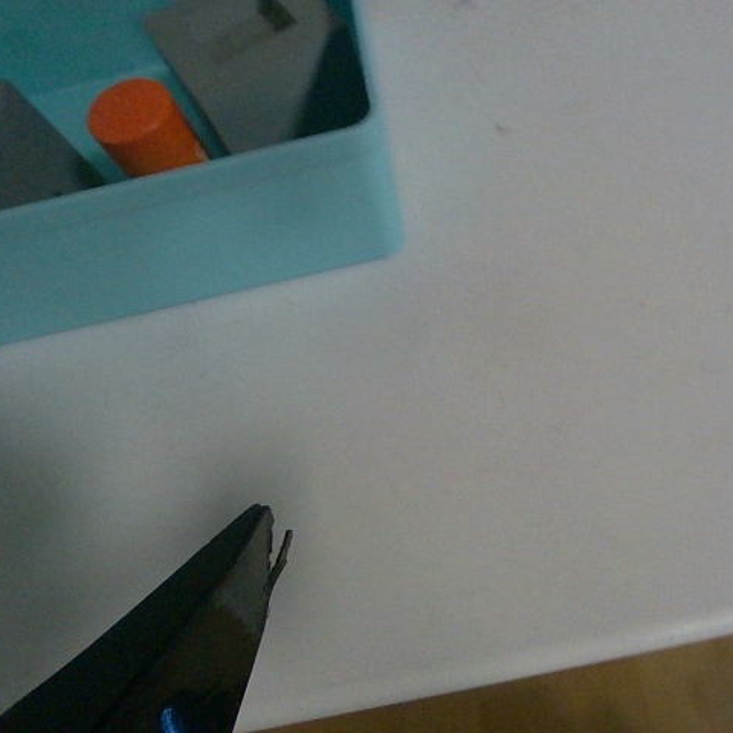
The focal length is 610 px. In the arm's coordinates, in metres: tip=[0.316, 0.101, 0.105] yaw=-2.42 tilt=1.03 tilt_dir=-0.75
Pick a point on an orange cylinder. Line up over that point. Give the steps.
Orange cylinder: pixel (136, 121)
Going straight down, the gripper lands at: (528, 629)
Error right in the picture ≈ -0.186 m
Error up in the picture ≈ 0.235 m
Picture right, in the arm's axes = (cos(yaw), sin(yaw)) = (cos(-2.42), sin(-2.42)) = (-0.751, -0.661)
Picture up, in the arm's axes = (-sin(yaw), cos(yaw)) = (0.661, -0.751)
Move = error right * picture right + error up * picture up = -0.186 * (-0.751, -0.661) + 0.235 * (0.661, -0.751) = (0.295, -0.054) m
Target = tip + move = (0.316, 0.101) + (0.295, -0.054) = (0.611, 0.047) m
Length of the move = sqrt(0.295^2 + (-0.054)^2) = 0.300 m
Lined up to begin with (within 0.02 m)? 0.300 >= 0.02, so no
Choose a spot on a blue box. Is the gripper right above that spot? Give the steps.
Blue box: pixel (307, 205)
Going straight down, the gripper lands at: (528, 629)
Error right in the picture ≈ -0.094 m
Error up in the picture ≈ 0.184 m
Picture right, in the arm's axes = (cos(yaw), sin(yaw)) = (cos(-2.42), sin(-2.42)) = (-0.751, -0.661)
Picture up, in the arm's axes = (-sin(yaw), cos(yaw)) = (0.661, -0.751)
Move = error right * picture right + error up * picture up = -0.094 * (-0.751, -0.661) + 0.184 * (0.661, -0.751) = (0.192, -0.076) m
Target = tip + move = (0.316, 0.101) + (0.192, -0.076) = (0.508, 0.025) m
Length of the move = sqrt(0.192^2 + (-0.076)^2) = 0.206 m
Lined up (within 0.02 m)? 0.206 >= 0.02, so no
